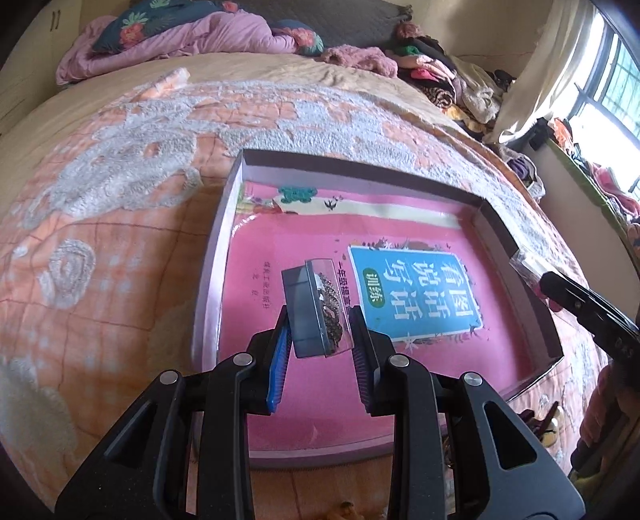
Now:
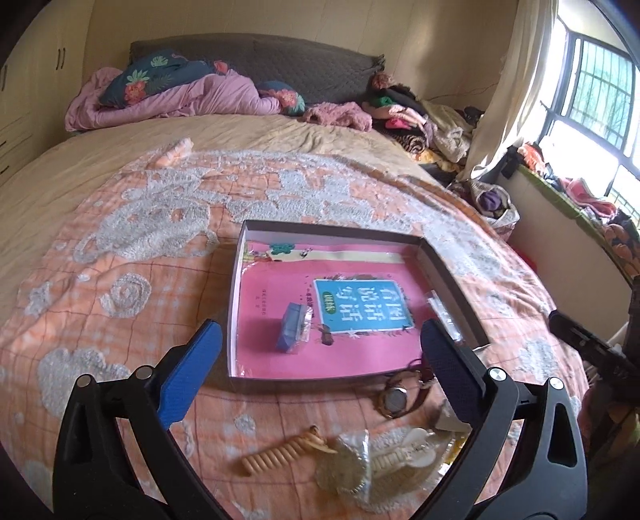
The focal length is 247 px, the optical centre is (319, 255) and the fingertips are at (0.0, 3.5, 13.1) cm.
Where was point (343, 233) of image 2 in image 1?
[385, 178]
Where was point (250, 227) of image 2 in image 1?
[249, 159]
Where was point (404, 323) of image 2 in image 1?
[471, 321]
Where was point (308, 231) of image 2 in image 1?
[336, 170]
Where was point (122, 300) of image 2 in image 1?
[62, 280]
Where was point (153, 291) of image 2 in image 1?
[96, 266]
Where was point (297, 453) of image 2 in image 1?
out of view
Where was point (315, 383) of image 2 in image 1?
[353, 455]
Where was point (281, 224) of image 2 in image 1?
[297, 157]
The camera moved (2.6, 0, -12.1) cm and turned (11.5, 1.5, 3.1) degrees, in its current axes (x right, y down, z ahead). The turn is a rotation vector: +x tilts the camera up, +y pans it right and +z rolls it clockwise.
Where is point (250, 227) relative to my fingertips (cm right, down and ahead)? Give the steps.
Same point in image 1: (249, 159)
Lens distortion: too large to triangulate
Estimated depth ≈ 33.7 cm
Right of the camera ≈ -9.8 cm
Down from the camera ≈ -4.0 cm
Offset = (right, down, depth) - fingertips = (-9.8, -4.0, 33.7) - (0.0, 3.5, 13.1) = (-9.8, -7.5, 20.6) cm
Between the fingers? no
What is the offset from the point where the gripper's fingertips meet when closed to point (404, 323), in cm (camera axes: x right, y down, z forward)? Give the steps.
Same point in image 1: (471, 321)
Lens distortion: too large to triangulate
Estimated depth ≈ 29.2 cm
Right of the camera ≈ 10.7 cm
Down from the camera ≈ 8.7 cm
Offset = (right, down, depth) - fingertips = (10.7, 8.7, 29.2) - (0.0, 3.5, 13.1) = (10.7, 5.2, 16.1) cm
Between the fingers? no
